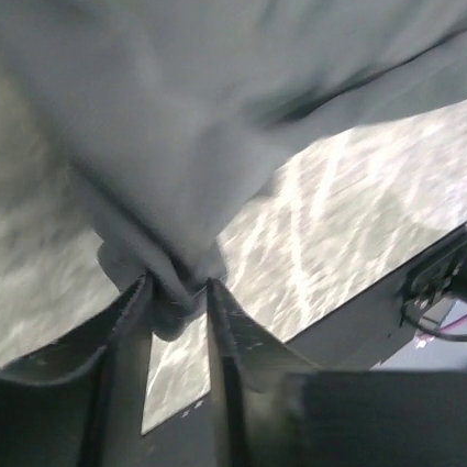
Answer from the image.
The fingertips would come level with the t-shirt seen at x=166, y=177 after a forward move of 0.052m.
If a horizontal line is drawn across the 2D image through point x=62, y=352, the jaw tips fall above it.
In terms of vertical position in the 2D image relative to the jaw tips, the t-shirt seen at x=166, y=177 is further up.
